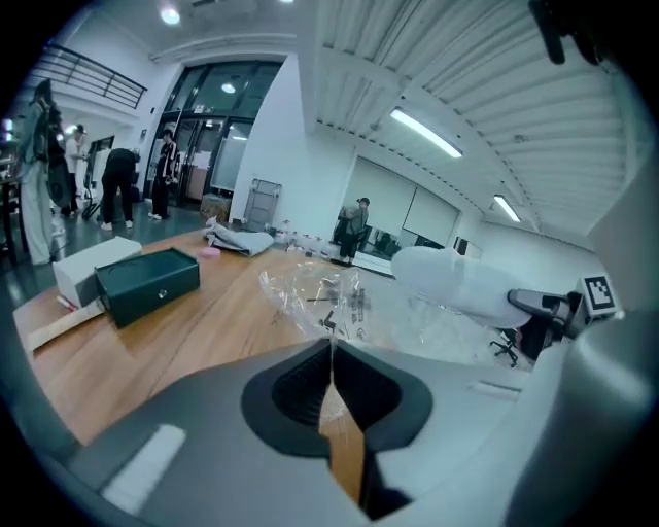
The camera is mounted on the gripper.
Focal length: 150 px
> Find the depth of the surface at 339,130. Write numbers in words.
two hundred seventy-eight centimetres
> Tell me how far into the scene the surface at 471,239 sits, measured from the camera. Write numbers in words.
three hundred ninety-five centimetres
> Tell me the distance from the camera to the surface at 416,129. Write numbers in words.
one hundred fifty-one centimetres
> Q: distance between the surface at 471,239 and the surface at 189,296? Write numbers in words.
six hundred fifteen centimetres
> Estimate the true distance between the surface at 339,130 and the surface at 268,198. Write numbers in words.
two hundred sixteen centimetres
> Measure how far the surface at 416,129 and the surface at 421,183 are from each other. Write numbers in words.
two hundred twenty-two centimetres
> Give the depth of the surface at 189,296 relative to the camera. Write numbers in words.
thirty-one centimetres
